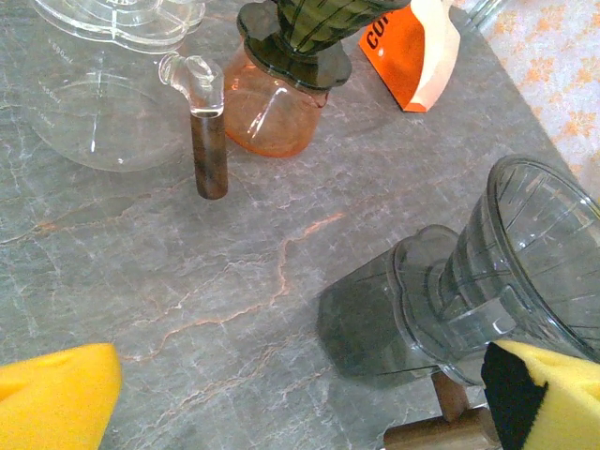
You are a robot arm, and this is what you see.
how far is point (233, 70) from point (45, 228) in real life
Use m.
It comes to 0.183 m.

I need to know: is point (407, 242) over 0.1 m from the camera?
Yep.

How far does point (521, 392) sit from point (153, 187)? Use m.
Roughly 0.263 m.

